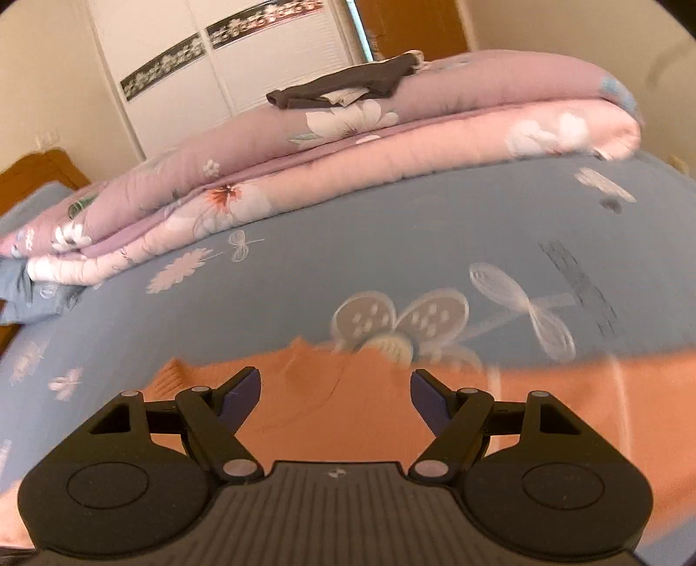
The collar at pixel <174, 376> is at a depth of 11.8 inches.
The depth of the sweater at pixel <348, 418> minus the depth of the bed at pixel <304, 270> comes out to -7.5 inches.
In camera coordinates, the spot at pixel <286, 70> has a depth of 64.5 inches.
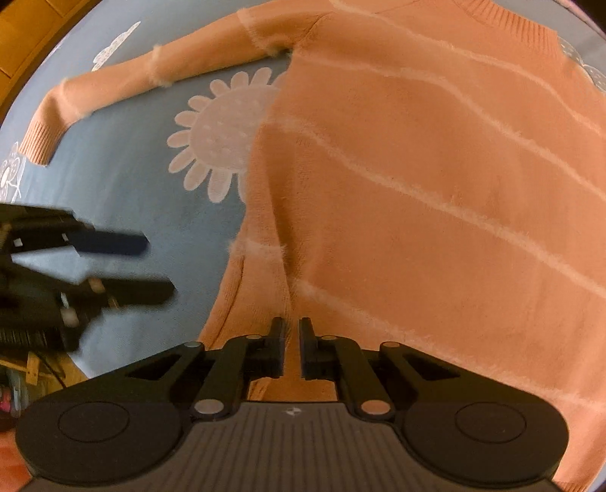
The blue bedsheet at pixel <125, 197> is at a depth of 8.9 inches.
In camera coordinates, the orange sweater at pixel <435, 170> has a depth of 6.4 inches.
